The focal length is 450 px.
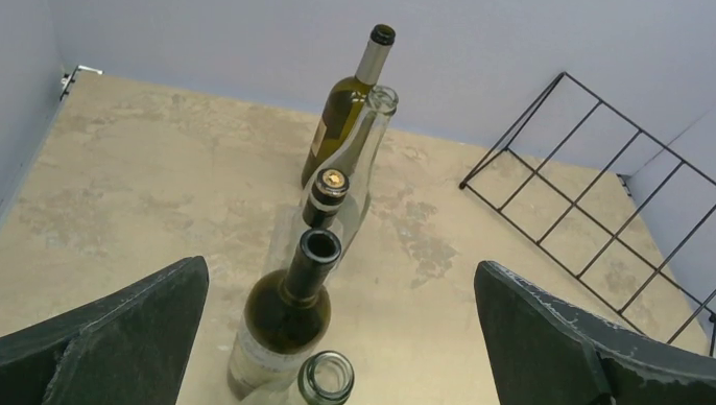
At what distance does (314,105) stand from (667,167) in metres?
0.788

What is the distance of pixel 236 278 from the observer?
592mm

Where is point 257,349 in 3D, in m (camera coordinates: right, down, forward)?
(-0.085, 0.124, 0.383)

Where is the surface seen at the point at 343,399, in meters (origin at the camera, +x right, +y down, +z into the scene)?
(-0.008, 0.108, 0.250)

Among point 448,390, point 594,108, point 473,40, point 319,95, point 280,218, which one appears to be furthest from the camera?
point 594,108

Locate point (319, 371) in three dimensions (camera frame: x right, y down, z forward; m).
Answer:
(-0.021, 0.095, 0.255)

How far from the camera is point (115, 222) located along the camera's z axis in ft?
1.918

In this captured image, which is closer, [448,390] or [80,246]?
[80,246]

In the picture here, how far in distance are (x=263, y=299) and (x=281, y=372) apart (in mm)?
83

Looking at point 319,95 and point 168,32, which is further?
point 319,95

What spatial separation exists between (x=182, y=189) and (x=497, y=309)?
0.600m

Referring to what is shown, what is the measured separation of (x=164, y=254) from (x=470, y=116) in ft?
1.981

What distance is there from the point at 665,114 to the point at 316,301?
0.902 m

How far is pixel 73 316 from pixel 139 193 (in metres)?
0.580

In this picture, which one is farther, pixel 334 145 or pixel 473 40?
pixel 473 40

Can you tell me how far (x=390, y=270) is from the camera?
67.6 centimetres

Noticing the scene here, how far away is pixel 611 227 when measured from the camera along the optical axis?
2.979ft

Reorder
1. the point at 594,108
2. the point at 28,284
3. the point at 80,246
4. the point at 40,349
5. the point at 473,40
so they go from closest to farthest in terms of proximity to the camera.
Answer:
1. the point at 40,349
2. the point at 28,284
3. the point at 80,246
4. the point at 473,40
5. the point at 594,108

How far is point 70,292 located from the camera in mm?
518

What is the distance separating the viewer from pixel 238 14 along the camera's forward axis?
682 mm

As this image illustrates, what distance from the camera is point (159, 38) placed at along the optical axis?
0.703 metres

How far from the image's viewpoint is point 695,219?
2.966ft

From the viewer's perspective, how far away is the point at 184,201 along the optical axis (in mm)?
635
